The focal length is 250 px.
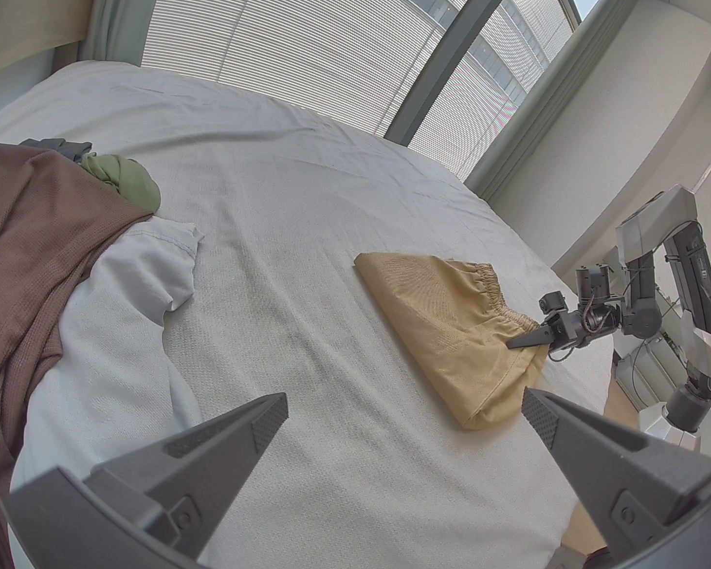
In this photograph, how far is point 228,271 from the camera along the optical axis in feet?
0.86

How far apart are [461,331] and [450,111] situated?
1523 mm

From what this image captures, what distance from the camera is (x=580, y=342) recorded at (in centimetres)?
30.1

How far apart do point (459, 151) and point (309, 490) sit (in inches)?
73.47

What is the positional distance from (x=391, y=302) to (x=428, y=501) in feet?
0.70

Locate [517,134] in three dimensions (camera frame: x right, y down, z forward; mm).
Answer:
(1133, -1089, 1383)

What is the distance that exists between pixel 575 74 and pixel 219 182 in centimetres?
236.8

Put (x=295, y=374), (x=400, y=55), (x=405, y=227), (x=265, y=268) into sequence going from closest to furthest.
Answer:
(x=295, y=374), (x=265, y=268), (x=405, y=227), (x=400, y=55)

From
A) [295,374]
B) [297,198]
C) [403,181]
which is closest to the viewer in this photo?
[295,374]

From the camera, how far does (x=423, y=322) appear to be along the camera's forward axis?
0.928 ft

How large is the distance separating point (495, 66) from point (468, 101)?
11.51 inches

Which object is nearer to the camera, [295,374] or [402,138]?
[295,374]

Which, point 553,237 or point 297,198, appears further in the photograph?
point 553,237

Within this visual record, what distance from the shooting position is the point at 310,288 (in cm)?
29.8

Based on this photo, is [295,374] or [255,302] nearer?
[295,374]

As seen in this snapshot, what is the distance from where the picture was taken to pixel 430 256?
0.39m

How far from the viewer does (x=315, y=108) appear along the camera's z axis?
107.9 centimetres

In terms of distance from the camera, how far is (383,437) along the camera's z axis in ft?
0.68

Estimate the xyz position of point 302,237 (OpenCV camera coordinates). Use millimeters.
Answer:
(-75, -65, 353)

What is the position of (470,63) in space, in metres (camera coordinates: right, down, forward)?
(0.601, -1.264, 1.017)

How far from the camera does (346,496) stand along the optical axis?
0.16 metres

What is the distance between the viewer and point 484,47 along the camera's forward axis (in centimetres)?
94.7

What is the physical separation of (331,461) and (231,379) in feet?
0.33
